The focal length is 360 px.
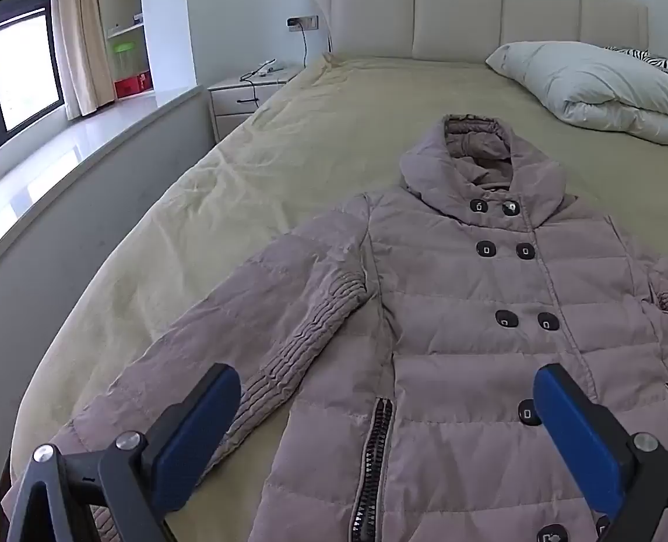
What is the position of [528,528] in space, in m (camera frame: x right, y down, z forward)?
(0.123, 0.177, 0.169)

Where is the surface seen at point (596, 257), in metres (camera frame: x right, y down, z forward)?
(0.315, -0.016, 0.350)

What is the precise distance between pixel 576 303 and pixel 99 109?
7.974ft

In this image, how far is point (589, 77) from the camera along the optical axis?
2.443 ft

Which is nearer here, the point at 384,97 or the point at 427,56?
the point at 384,97

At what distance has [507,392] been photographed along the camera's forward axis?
25.6 cm

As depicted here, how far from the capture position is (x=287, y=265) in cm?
33.8

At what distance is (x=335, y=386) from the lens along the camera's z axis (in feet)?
0.896

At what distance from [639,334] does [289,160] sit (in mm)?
632

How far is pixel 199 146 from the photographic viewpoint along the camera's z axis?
175.3 cm

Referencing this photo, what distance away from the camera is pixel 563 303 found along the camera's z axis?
318 mm

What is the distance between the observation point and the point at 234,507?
0.212 meters

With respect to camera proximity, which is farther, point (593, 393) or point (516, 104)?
point (516, 104)

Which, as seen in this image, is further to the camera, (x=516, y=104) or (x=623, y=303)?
(x=516, y=104)

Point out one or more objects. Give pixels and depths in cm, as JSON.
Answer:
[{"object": "nightstand", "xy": [250, 97], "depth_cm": 165.3}, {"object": "coat", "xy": [489, 312], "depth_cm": 31.9}]

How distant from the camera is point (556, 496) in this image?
0.594ft

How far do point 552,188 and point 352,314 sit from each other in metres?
0.345

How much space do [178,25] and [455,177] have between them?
1.838 meters
